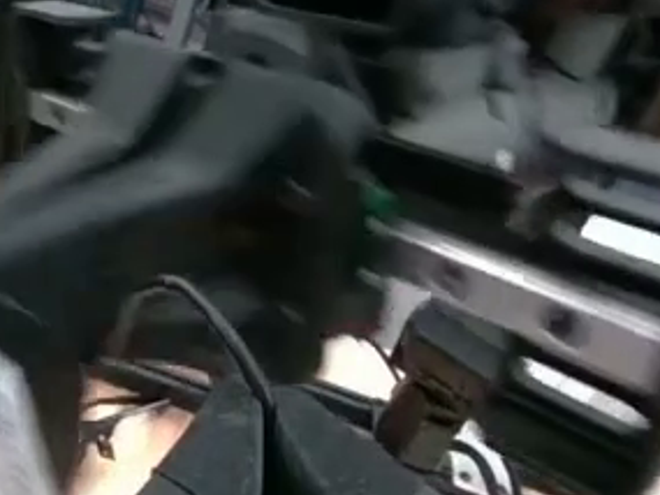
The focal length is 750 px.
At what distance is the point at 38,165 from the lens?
128 mm

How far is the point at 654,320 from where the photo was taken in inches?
4.89

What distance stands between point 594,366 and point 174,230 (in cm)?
7.2

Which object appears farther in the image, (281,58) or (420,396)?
(420,396)

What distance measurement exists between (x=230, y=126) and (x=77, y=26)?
0.278 ft

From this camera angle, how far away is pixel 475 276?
0.134 m

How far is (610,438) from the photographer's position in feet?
0.444

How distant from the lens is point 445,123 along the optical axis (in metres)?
0.161

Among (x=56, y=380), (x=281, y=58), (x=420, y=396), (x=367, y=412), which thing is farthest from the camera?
(x=367, y=412)

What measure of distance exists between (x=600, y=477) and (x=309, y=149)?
0.074 m

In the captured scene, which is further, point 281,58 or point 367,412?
point 367,412

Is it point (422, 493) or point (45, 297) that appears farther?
point (45, 297)

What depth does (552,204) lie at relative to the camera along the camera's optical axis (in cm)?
13.3

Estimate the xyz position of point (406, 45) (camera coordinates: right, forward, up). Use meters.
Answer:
(0.014, 0.155, 0.040)

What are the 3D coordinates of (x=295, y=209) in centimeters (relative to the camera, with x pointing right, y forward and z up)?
(-0.7, 13.4, 0.7)

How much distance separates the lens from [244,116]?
0.132 meters

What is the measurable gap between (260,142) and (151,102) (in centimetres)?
2.8

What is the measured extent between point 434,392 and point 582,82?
0.383 metres

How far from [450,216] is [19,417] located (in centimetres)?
8.2

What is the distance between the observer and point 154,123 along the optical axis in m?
0.140

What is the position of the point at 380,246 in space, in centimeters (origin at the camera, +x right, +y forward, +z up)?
(0.9, 14.2, 0.0)

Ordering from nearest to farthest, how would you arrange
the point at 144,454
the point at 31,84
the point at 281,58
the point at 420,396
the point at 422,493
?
the point at 422,493
the point at 281,58
the point at 31,84
the point at 144,454
the point at 420,396

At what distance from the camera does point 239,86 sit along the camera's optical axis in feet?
0.450
